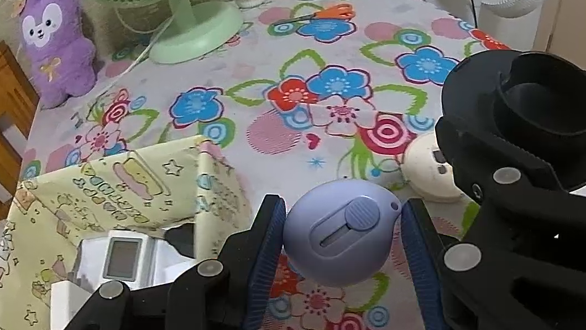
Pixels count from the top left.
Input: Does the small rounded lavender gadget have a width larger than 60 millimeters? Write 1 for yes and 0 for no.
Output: 0
